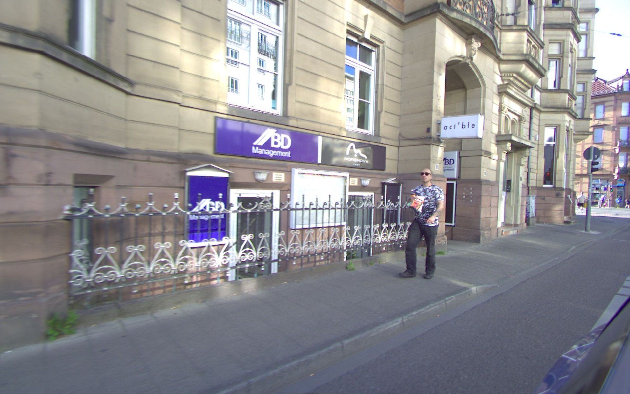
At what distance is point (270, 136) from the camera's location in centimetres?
572

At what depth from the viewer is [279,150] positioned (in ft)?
19.1

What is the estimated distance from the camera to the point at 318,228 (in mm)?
6458

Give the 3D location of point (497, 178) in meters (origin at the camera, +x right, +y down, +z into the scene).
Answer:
(5.91, -0.44, 10.32)

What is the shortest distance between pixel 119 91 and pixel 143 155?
78 centimetres

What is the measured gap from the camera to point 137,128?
4255 mm

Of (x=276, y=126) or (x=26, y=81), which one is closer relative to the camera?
(x=26, y=81)

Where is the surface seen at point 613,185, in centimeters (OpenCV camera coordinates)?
(4537, -119, 4877)

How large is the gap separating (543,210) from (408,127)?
40.3ft

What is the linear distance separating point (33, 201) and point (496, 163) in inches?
442

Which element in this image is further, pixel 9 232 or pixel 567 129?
pixel 567 129

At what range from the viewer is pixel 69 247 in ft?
10.4

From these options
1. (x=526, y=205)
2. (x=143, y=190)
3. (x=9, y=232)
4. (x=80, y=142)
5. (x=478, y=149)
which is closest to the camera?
(x=9, y=232)

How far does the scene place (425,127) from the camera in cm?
783

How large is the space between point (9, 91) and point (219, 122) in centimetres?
257

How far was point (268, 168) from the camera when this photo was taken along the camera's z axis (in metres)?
5.68

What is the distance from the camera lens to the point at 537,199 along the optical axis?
48.9 feet

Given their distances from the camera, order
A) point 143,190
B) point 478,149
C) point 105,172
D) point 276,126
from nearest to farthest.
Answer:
point 105,172, point 143,190, point 276,126, point 478,149

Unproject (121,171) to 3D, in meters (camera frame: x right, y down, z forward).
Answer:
(-2.29, -0.25, 3.94)

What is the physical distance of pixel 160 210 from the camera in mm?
3725

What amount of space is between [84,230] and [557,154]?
64.0 ft

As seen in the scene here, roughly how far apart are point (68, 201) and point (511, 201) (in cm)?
1294

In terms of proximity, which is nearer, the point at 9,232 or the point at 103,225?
the point at 9,232
